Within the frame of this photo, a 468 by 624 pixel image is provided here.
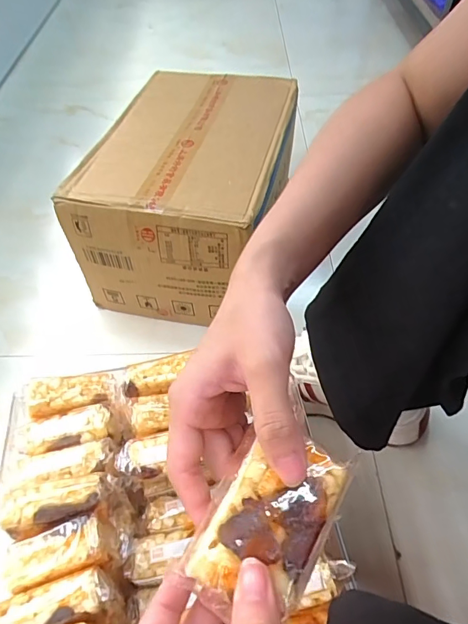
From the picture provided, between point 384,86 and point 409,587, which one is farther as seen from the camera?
point 409,587

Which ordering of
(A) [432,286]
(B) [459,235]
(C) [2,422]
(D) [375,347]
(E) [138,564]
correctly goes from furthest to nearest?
(C) [2,422] → (E) [138,564] → (D) [375,347] → (A) [432,286] → (B) [459,235]

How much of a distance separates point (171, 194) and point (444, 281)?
1.196 feet

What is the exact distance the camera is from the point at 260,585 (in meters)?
0.175

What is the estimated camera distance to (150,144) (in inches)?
23.83

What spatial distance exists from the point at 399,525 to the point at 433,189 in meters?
0.389

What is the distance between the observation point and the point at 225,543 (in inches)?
7.46

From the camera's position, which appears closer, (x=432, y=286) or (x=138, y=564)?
(x=432, y=286)

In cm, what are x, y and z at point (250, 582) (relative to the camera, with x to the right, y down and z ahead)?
(0.7, 11.1, 17.5)

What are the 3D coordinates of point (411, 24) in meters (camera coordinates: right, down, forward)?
(0.507, -0.820, 1.219)

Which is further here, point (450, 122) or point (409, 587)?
point (409, 587)

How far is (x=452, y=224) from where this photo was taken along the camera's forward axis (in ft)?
0.750

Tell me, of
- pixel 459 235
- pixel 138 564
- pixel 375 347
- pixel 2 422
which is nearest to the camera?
pixel 459 235

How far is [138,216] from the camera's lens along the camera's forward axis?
509 mm

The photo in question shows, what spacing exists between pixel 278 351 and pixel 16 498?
26.8cm

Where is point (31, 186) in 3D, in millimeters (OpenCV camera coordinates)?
(-481, -299, 1016)

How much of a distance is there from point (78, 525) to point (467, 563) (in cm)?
39.7

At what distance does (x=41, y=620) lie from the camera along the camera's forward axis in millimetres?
296

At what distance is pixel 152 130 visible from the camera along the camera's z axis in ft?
2.035

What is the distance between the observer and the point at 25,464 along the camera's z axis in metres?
0.370

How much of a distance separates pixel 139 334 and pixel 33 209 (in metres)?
0.388

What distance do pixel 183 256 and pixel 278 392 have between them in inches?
14.06

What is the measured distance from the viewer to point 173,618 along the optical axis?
7.70 inches
